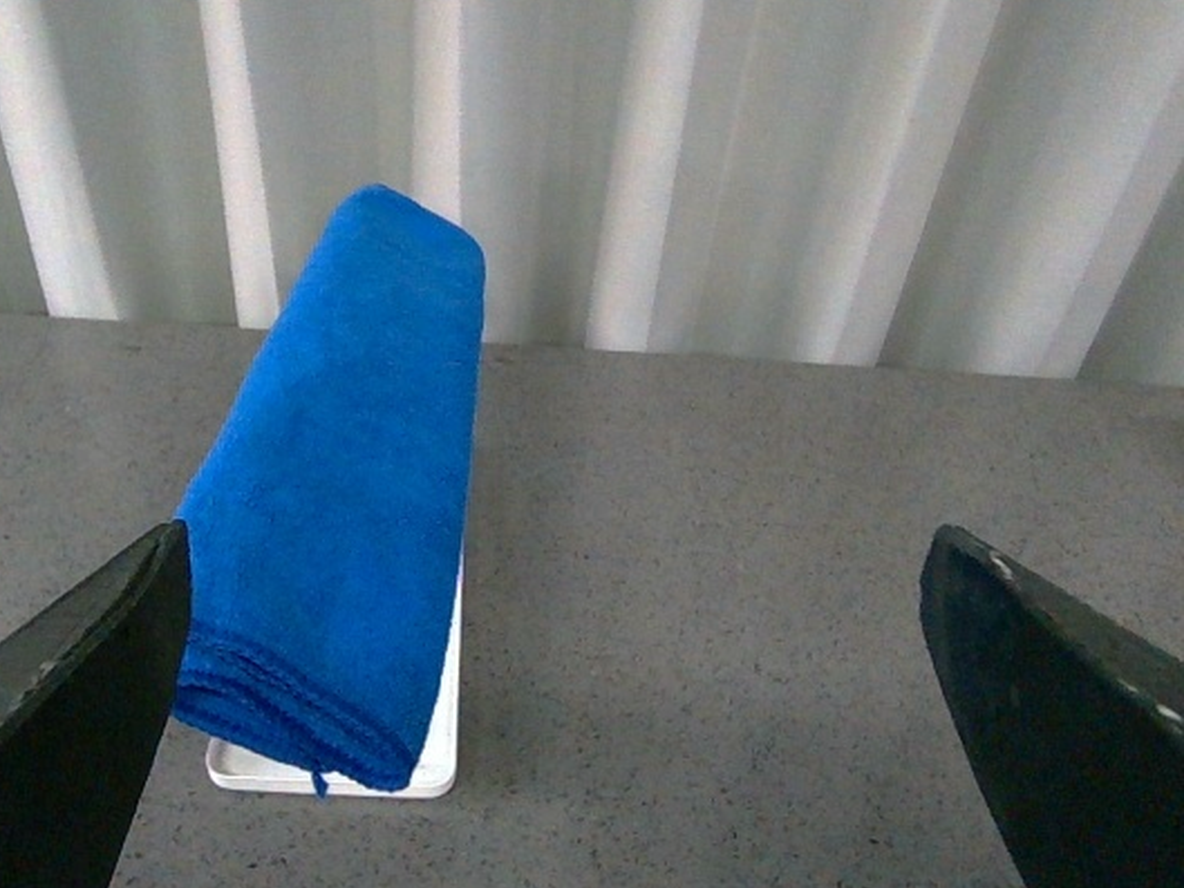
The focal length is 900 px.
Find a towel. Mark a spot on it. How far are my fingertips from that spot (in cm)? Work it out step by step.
Where the fingertips would meet: at (545, 561), depth ≈ 10.2 cm
Towel: at (348, 484), depth ≈ 30.9 cm
Ahead = object depth - fingertip depth = 30.9 - 10.2 = 20.7 cm
Right of the fingertips ≈ -5.0 cm
Down from the fingertips ≈ 1.7 cm
Total distance = √(ahead² + right² + down²) = √(20.7² + (-5.0)² + 1.7²) = 21.4 cm
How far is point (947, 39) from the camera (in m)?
0.553
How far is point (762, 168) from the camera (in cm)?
62.1
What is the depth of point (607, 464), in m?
0.561
